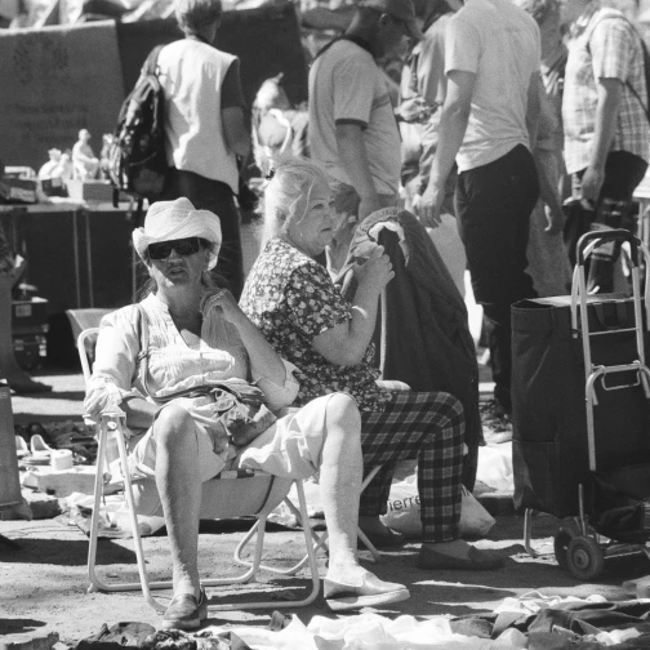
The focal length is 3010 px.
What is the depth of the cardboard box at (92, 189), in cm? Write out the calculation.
Edge pixels: (67, 190), (112, 191)
Actual size ≈ 30.7 cm
Size in pixels = √((112 - 67)² + (191 - 190)²) = 45 px
Distance = focal length · actual size / size in pixels = 3010 · 30.7 / 45 = 2053.5 cm
